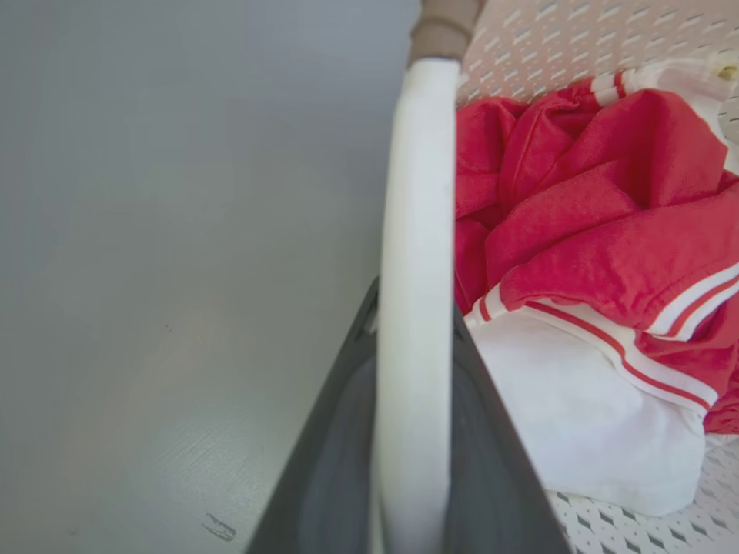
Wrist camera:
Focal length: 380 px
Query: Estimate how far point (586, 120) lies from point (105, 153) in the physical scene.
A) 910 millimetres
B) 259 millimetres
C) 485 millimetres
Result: B
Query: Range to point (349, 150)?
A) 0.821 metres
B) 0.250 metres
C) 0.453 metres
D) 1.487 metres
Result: B
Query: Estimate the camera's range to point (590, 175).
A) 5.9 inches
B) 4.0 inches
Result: A
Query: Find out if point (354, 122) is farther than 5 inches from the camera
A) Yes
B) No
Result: A
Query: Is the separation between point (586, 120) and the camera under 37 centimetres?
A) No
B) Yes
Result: B
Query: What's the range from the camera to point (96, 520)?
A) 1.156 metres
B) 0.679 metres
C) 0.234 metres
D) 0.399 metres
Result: C
